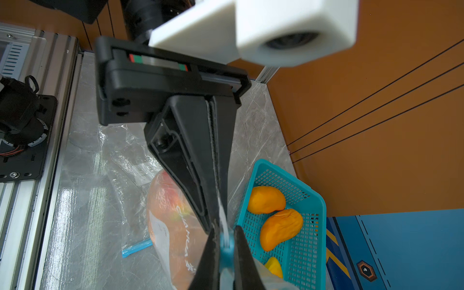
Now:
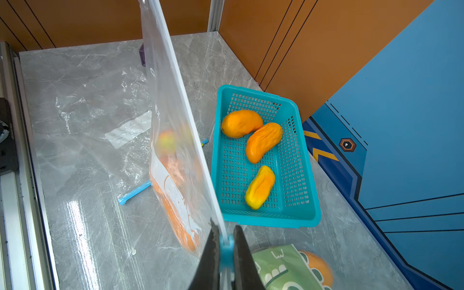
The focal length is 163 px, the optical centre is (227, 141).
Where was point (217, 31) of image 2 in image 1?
[265, 84]
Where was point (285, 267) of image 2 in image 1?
out of view
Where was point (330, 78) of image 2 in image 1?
[369, 198]
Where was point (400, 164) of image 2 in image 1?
out of view
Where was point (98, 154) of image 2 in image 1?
[119, 187]
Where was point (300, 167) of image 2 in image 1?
[313, 281]
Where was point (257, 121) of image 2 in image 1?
[281, 204]
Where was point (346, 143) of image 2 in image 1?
[366, 269]
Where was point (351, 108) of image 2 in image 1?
[384, 240]
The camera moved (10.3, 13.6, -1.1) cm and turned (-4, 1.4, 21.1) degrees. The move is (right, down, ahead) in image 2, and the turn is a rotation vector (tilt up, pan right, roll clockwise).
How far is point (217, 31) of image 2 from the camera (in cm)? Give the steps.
Same point in image 1: (265, 84)
Lens distortion: small, but non-square pixels can throw off triangulation
Estimated depth ≈ 79.0 cm
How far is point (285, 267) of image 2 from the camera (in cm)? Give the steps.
Same point in image 1: out of view, so can't triangulate
Estimated depth ≈ 32.6 cm
